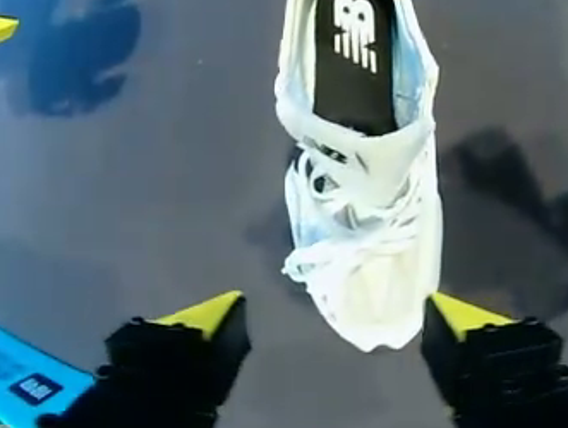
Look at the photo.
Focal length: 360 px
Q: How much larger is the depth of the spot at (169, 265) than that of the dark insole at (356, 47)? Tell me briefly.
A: Roughly 9 cm.
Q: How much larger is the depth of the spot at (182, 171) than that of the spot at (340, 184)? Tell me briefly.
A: Roughly 11 cm.
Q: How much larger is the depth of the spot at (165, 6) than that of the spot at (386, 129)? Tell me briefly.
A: Roughly 7 cm.
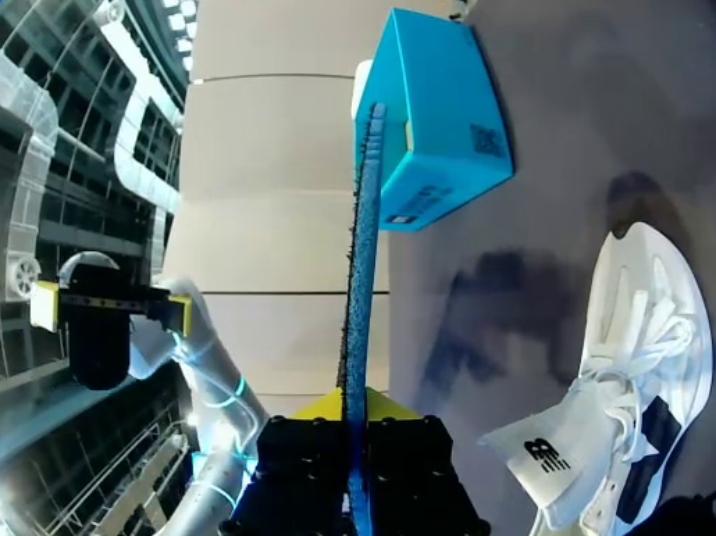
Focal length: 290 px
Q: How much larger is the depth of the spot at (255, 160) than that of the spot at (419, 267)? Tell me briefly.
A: Roughly 99 cm.
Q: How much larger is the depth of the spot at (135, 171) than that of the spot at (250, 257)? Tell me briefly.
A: Roughly 327 cm.
